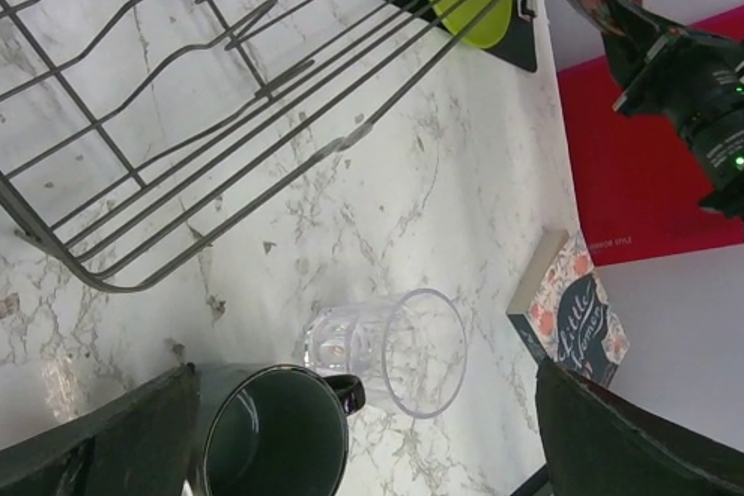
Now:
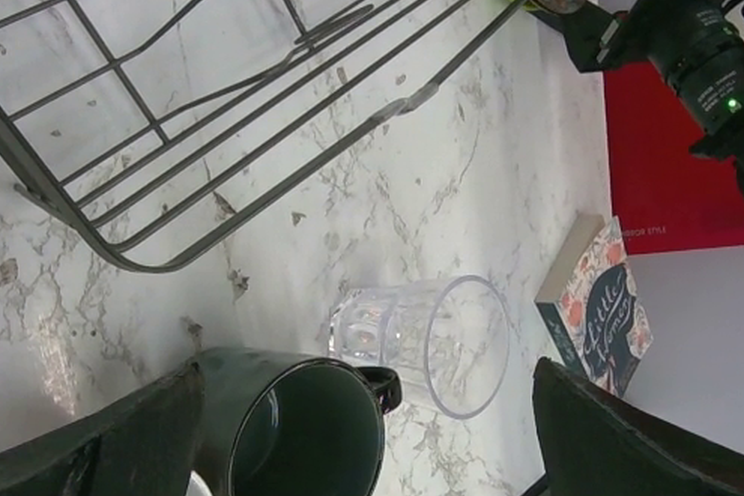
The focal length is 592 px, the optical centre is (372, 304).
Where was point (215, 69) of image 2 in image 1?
[187, 122]
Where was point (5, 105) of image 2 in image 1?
[2, 165]
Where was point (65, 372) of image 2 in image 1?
[63, 389]
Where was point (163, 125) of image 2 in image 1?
[140, 172]
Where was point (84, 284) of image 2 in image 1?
[78, 313]
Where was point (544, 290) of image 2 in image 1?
[515, 303]
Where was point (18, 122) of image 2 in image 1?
[15, 178]
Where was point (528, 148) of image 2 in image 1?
[489, 171]
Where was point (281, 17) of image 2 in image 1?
[244, 72]
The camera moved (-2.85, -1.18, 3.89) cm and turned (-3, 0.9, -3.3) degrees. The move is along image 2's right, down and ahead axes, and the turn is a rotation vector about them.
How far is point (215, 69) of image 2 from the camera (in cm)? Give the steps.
Same point in image 1: (187, 122)
Lens distortion: small
Corrected for the turn = (187, 122) rotated by (3, -0.9, 3.3) degrees = (185, 76)
Disparity in x = 185 − 215 = -30 px
Pixels from centre = 185 − 372 = -187 px
Depth = (focal length × move right − pixels from centre × move ahead) ÷ disparity = (592 × (-2.85) − (-187) × 3.89) ÷ (-30) = (-1687.2 − (-727.43)) ÷ (-30) = -959.77 ÷ (-30) = 32.0 cm
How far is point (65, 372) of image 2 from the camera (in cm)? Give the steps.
Same point in image 1: (63, 389)
Lens distortion: small
Corrected for the turn = (63, 389) rotated by (3, -0.9, 3.3) degrees = (49, 340)
Disparity in y = 340 − 372 = -32 px
Pixels from centre = 340 − 304 = 36 px
Depth = (focal length × move down − pixels from centre × move ahead) ÷ disparity = (592 × (-1.18) − 36 × 3.89) ÷ (-32) = (-698.56 − 140.04) ÷ (-32) = -838.6 ÷ (-32) = 26.2 cm
